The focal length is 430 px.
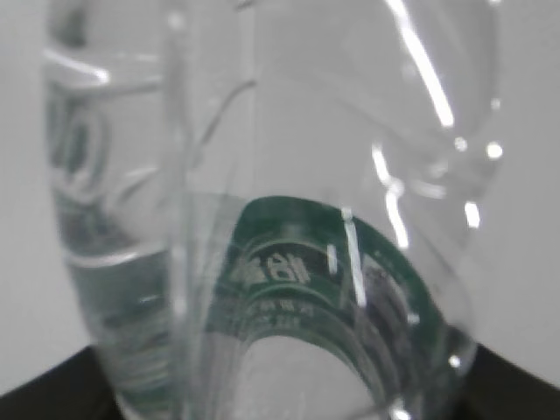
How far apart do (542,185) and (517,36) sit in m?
0.123

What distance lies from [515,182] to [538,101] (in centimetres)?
6.8

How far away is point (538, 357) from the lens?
320 millimetres

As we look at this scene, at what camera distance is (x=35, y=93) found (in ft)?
1.037

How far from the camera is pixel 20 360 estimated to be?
31.9 cm

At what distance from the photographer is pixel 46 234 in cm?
34.3

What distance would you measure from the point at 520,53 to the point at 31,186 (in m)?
0.391

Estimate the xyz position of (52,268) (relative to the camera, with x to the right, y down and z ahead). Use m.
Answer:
(-0.189, 0.061, 0.358)

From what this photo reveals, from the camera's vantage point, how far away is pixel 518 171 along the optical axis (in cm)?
33.5

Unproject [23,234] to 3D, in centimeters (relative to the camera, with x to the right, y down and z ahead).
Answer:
(-18.7, 2.9, 31.2)

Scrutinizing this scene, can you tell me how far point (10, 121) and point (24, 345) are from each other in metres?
0.165

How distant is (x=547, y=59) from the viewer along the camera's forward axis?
341 millimetres

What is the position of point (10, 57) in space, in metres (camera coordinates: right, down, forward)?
(-0.179, -0.091, 0.286)

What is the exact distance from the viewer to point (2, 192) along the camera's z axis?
286 millimetres

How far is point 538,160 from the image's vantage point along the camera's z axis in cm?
33.4

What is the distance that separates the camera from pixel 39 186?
330 millimetres

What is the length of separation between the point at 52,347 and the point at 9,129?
189 millimetres
